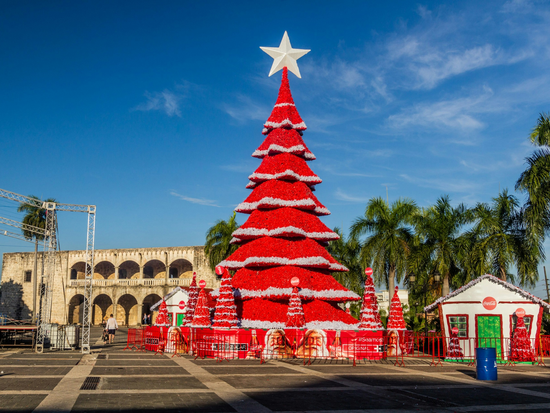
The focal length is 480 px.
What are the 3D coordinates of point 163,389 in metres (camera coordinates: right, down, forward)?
(-2.18, 3.55, 9.36)

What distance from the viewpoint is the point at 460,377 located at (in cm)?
1238

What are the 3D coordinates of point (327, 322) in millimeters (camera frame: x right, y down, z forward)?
(1914, 4240, 17688)

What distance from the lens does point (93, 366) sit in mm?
13046

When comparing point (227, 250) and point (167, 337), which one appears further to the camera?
point (227, 250)

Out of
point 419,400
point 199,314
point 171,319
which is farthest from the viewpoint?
point 171,319

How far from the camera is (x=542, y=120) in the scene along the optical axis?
53.1 feet

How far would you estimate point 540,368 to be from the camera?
14773 millimetres

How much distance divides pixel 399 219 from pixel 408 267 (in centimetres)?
231

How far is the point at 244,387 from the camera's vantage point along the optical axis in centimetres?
986

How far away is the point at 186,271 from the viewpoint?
4270cm

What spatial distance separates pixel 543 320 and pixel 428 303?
542 cm

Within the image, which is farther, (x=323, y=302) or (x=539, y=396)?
(x=323, y=302)

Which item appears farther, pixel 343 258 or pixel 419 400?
pixel 343 258

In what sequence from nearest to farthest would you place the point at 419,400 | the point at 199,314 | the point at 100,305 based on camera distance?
the point at 419,400 < the point at 199,314 < the point at 100,305

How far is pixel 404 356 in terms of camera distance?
17.8 m

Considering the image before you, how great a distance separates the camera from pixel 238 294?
18.8 m

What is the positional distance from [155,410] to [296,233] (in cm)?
1253

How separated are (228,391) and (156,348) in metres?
10.4

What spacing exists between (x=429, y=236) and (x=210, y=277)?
800 inches

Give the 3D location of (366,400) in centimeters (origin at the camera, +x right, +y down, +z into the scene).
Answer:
(163, 347, 868)

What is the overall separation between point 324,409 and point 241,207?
544 inches

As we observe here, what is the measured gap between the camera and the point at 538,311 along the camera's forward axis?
54.0 feet
